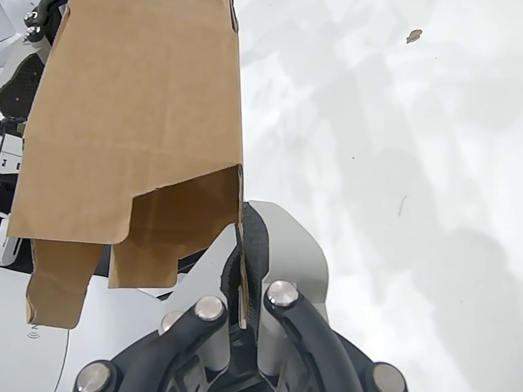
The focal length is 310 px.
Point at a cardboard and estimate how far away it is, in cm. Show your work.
Location: (132, 159)
Opposite edges: (24, 145), (241, 137)
Size in pixels = √((241 - 24)² + (145 - 137)²) = 217 px
Real size ≈ 7.7 cm
Depth = focal length × real size / size in pixels = 310 × 7.7 / 217 = 11.0 cm
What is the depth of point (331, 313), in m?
0.274
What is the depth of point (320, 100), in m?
0.333
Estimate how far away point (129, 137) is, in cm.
11.3
